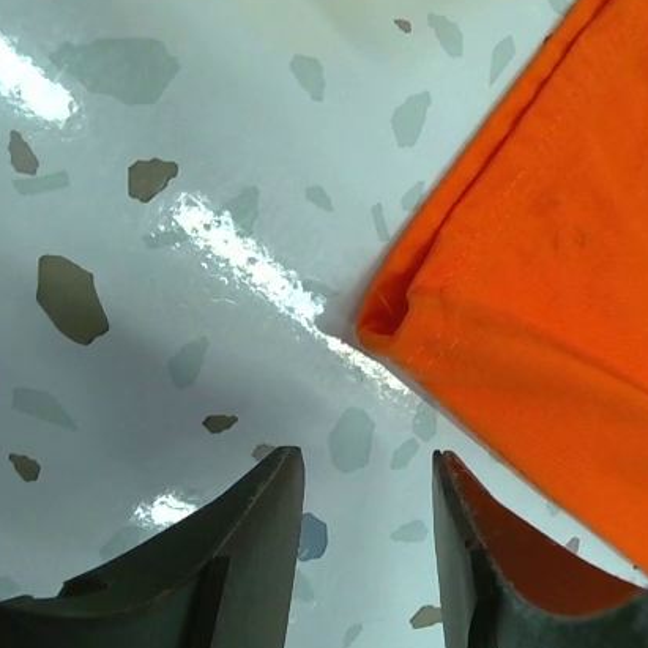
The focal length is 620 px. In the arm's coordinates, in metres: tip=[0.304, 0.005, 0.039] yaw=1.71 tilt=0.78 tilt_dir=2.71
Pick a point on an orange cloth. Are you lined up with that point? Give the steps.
Orange cloth: pixel (639, 286)
Going straight down, the gripper lands at: (317, 426)
Gap right in the picture ~ 0.127 m
Gap up in the picture ~ 0.036 m
Picture right, in the arm's axes = (cos(yaw), sin(yaw)) = (cos(1.71), sin(1.71)) = (-0.139, 0.990)
Picture up, in the arm's axes = (-sin(yaw), cos(yaw)) = (-0.990, -0.139)
Move = gap right * picture right + gap up * picture up = 0.127 * (-0.139, 0.990) + 0.036 * (-0.990, -0.139) = (-0.053, 0.121) m
Goal = tip + move = (0.304, 0.005) + (-0.053, 0.121) = (0.251, 0.126) m
Distance to move = sqrt((-0.053)**2 + 0.121**2) = 0.132 m
Lined up (within 0.02 m)? 0.132 >= 0.02, so no
